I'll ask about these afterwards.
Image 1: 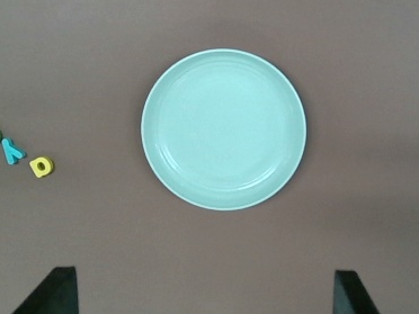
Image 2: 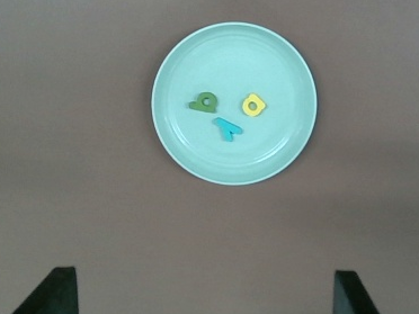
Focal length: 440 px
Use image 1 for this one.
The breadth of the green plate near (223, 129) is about 20.0 centimeters.
